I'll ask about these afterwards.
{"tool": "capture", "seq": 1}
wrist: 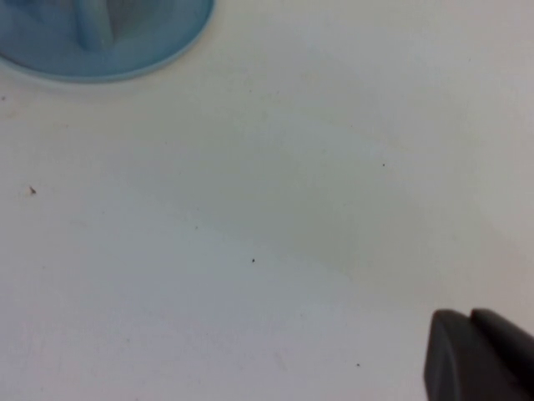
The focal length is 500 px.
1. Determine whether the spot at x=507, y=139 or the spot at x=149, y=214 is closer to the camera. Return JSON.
{"answer": "spot at x=149, y=214"}
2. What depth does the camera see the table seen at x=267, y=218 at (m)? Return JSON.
{"answer_m": 0.324}
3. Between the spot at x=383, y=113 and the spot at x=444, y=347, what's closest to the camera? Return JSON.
{"answer": "spot at x=444, y=347"}
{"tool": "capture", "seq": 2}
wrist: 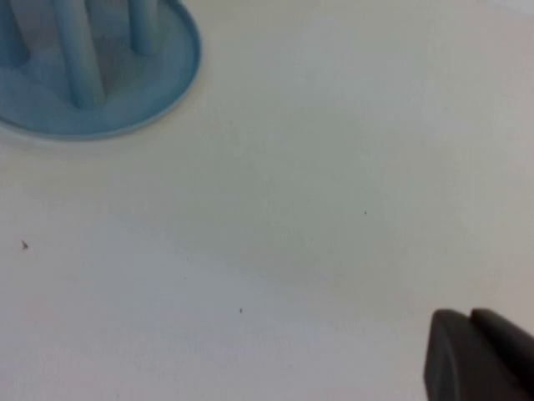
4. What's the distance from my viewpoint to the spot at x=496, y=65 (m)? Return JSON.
{"answer_m": 0.477}
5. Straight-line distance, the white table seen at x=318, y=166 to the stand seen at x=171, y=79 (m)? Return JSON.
{"answer_m": 0.135}
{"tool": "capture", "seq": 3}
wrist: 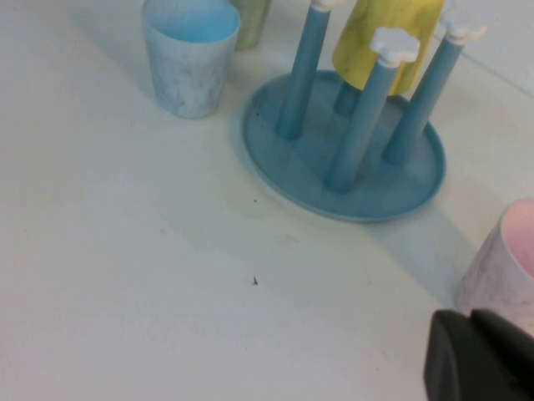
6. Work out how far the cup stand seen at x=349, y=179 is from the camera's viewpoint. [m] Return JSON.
{"answer_m": 0.416}
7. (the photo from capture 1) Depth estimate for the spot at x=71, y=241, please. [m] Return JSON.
{"answer_m": 0.298}
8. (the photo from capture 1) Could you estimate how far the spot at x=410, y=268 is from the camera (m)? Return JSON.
{"answer_m": 0.322}
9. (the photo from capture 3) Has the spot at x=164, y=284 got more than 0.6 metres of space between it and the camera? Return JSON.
{"answer": false}
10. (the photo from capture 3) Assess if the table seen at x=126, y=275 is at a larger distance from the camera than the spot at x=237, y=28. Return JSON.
{"answer": false}
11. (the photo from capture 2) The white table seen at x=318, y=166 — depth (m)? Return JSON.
{"answer_m": 0.384}
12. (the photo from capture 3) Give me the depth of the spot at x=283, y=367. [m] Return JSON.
{"answer_m": 0.328}
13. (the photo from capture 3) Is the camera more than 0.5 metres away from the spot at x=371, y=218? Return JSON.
{"answer": false}
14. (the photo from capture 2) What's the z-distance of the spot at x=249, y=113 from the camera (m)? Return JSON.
{"answer_m": 0.401}
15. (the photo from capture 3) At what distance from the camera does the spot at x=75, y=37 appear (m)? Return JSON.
{"answer_m": 0.494}
